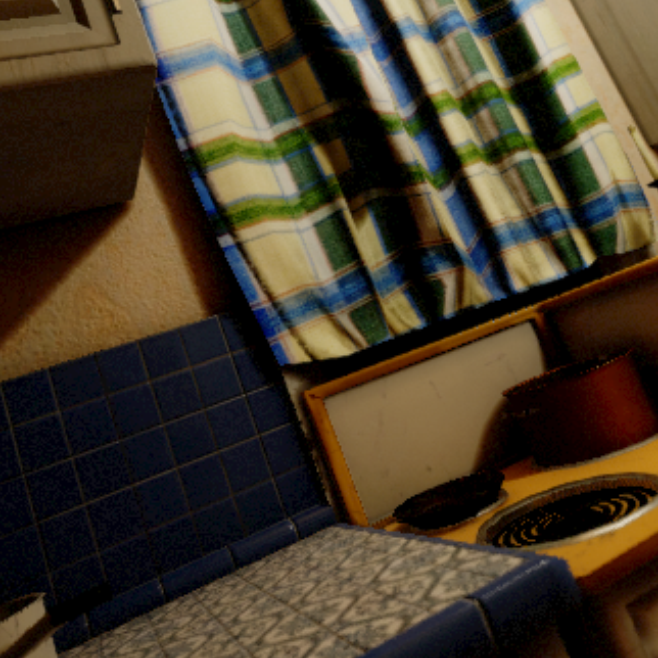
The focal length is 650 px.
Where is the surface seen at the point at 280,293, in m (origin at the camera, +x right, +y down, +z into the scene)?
(-0.10, -0.08, 1.31)

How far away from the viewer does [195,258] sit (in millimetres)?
1347

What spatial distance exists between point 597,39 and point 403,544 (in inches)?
64.2

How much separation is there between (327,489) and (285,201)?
0.60m

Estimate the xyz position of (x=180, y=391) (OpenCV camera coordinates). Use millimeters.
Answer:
(-286, 112, 1255)

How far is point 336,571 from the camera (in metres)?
0.96

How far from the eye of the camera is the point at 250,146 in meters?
1.38

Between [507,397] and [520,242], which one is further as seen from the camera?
[520,242]

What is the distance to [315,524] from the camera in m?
1.27

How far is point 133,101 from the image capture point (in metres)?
0.93

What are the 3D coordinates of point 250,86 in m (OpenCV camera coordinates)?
(-0.19, -0.57, 1.45)

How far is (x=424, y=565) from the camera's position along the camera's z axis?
2.75 feet

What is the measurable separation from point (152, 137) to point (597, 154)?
1.10 m

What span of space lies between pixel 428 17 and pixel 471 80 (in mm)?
214

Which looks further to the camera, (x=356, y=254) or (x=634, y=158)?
(x=634, y=158)

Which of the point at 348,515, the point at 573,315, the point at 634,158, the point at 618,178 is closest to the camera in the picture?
the point at 348,515

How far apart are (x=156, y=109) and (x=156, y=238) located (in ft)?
1.00

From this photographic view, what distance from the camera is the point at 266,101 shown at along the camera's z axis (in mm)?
1451

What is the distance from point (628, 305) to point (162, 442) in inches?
37.1

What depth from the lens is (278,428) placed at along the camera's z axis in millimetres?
1307

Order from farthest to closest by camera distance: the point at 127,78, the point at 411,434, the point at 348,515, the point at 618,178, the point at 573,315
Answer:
the point at 618,178 > the point at 573,315 > the point at 411,434 > the point at 348,515 > the point at 127,78

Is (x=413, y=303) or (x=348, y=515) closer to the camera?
(x=348, y=515)

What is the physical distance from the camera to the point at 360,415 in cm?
134
